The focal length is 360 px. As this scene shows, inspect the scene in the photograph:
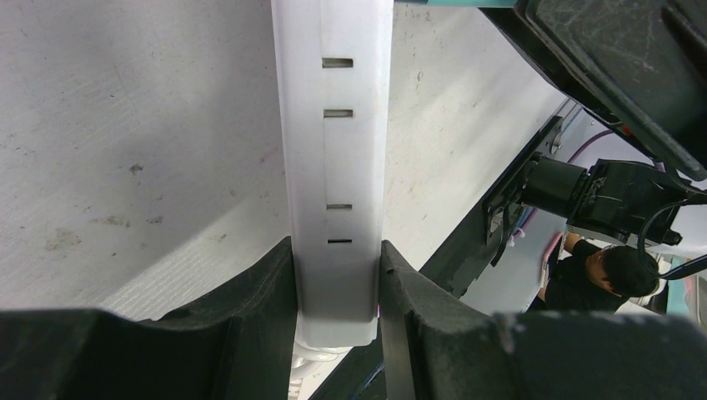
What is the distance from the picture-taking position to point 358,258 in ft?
0.406

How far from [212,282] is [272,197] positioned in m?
0.049

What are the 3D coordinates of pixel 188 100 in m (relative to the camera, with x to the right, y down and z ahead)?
(-0.061, -0.039, 0.133)

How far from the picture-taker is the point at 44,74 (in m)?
0.103

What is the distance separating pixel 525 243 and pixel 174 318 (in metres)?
0.629

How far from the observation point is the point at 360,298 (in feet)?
0.433

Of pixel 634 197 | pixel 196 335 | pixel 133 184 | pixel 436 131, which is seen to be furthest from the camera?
pixel 634 197

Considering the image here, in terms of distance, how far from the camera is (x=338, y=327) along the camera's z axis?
13.8cm

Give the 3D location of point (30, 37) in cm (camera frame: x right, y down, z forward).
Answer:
(-8.8, -4.6, 9.8)

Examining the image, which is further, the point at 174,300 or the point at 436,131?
the point at 436,131

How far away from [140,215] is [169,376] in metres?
0.104

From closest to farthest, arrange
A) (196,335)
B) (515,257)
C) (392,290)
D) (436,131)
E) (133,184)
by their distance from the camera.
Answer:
(196,335) → (392,290) → (133,184) → (436,131) → (515,257)

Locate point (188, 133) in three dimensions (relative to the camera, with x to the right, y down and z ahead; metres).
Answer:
(-0.063, -0.027, 0.138)

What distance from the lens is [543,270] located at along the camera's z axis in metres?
0.812

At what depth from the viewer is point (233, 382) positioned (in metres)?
0.065

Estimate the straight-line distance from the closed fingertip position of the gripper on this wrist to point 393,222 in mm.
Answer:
126

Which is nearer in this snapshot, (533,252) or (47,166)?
(47,166)

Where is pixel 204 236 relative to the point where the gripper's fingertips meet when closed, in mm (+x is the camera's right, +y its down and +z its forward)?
(-60, -3, 10)

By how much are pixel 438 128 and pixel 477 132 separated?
0.220 ft

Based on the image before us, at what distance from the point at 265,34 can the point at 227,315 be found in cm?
11.8

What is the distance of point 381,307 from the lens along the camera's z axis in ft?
0.398

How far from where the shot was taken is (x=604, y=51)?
0.341 feet

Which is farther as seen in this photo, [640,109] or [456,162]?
[456,162]

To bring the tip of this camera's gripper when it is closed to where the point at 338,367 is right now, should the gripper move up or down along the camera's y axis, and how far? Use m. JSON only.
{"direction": "down", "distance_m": 0.115}

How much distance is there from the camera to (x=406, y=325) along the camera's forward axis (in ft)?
0.222

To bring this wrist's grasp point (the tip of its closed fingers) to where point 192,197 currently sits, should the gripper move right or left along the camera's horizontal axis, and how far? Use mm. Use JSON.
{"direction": "left", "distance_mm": 61}

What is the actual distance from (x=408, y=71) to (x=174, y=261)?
167mm
